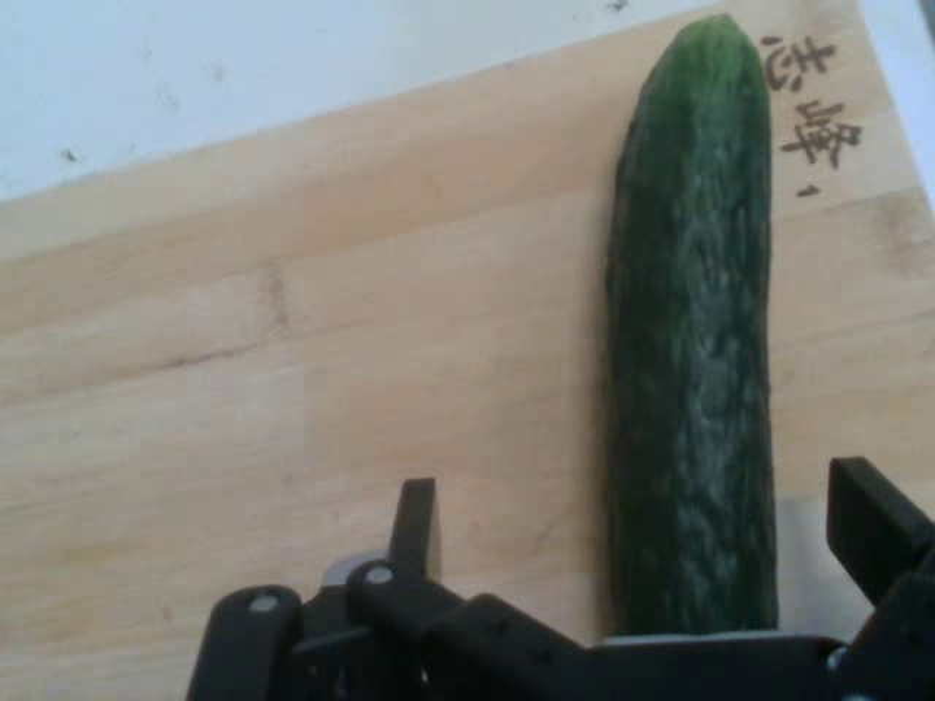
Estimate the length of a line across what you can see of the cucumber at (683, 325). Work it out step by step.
True span ≈ 3.6 cm
Edge pixels: (609, 326), (766, 324)
Apparent span = sqrt((766 - 609)^2 + (326 - 324)^2) = 157 px
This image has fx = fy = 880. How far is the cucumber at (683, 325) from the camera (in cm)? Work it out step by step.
Distance from the camera = focal length * true span / apparent span = 880 * 3.6 / 157 = 20.2 cm
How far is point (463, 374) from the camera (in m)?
0.244
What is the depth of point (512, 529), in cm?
23.0
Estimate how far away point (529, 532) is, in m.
0.229
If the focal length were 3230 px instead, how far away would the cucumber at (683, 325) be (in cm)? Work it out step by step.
Distance from the camera = focal length * true span / apparent span = 3230 * 3.6 / 157 = 74.1 cm
